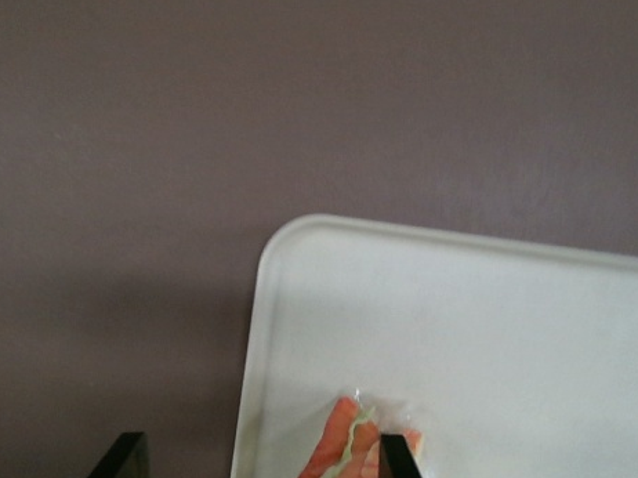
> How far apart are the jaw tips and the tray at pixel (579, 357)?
20.3cm.
